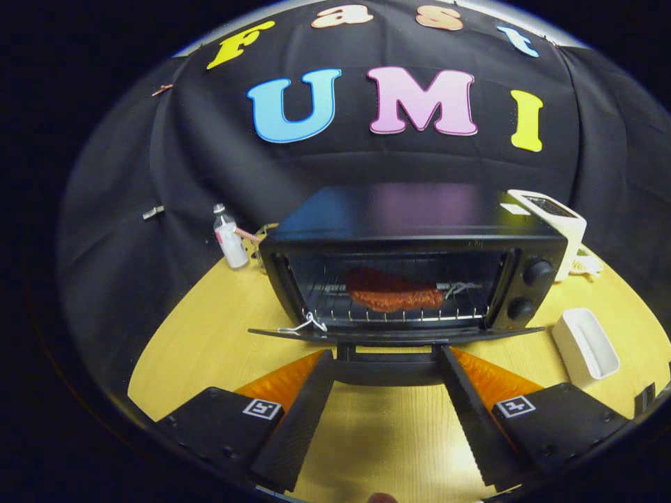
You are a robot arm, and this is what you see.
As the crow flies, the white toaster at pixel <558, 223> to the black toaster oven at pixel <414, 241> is 31.9 cm.
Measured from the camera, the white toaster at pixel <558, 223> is 25.5 cm away.
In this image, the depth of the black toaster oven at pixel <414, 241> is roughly 19.6 cm.
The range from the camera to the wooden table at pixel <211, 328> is 40.2 cm.
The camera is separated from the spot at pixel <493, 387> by 7.0 cm.
